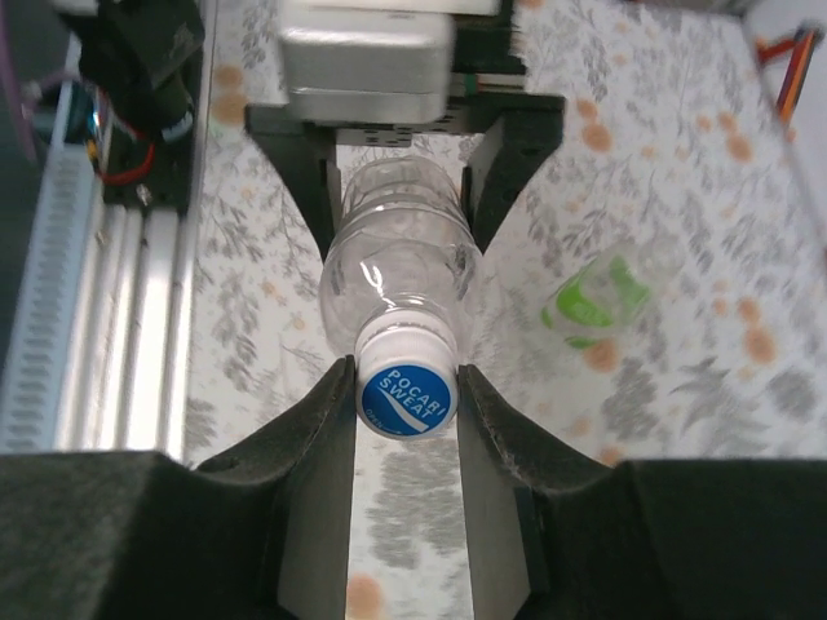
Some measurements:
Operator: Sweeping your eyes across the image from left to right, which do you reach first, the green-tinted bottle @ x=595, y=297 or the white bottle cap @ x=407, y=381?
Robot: The white bottle cap.
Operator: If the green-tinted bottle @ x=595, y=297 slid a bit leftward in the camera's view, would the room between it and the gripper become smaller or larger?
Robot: Smaller.
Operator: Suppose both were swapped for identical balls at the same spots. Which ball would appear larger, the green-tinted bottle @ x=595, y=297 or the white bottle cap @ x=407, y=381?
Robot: The white bottle cap.
